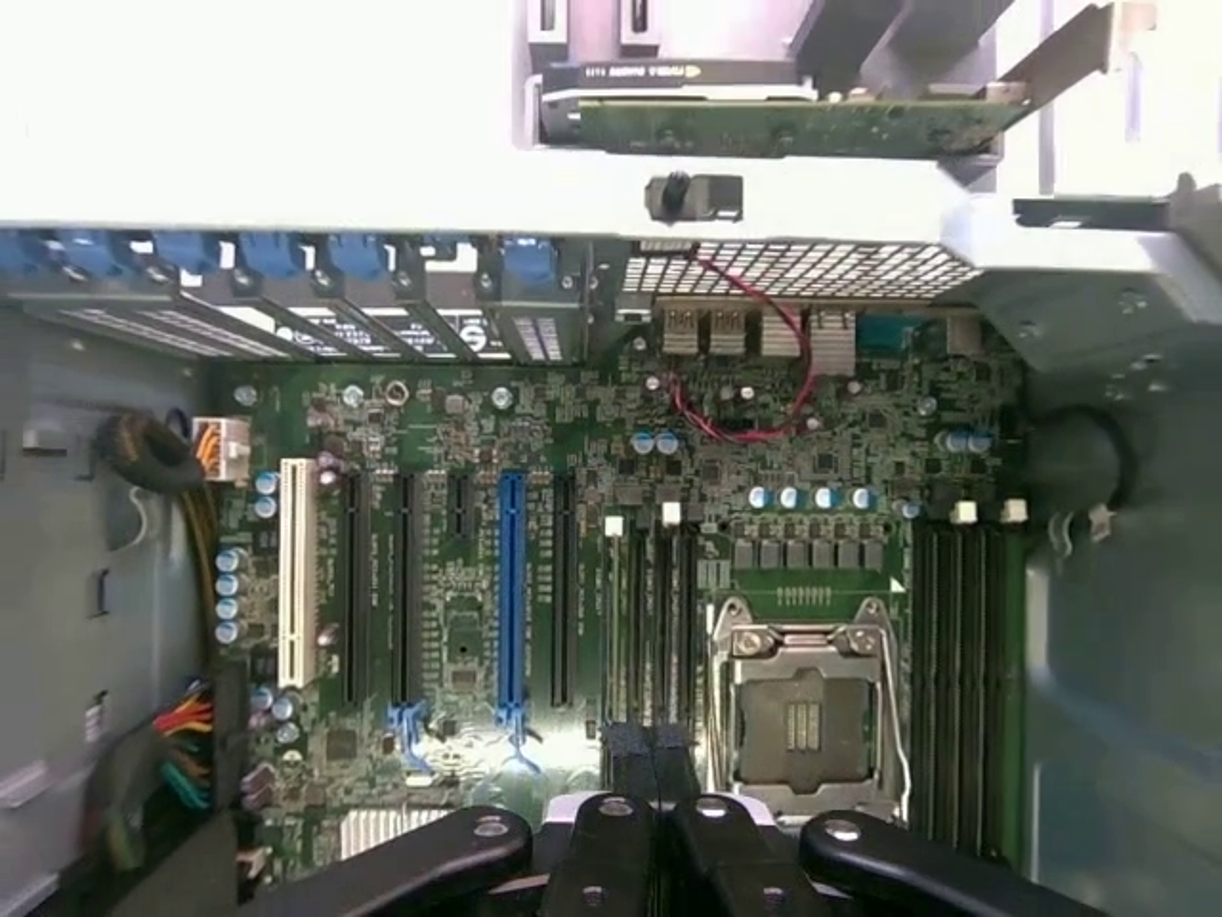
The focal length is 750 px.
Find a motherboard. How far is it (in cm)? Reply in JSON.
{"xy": [485, 568], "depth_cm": 29.9}
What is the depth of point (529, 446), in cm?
30.1
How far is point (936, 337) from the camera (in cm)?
30.0
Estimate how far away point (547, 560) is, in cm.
30.0
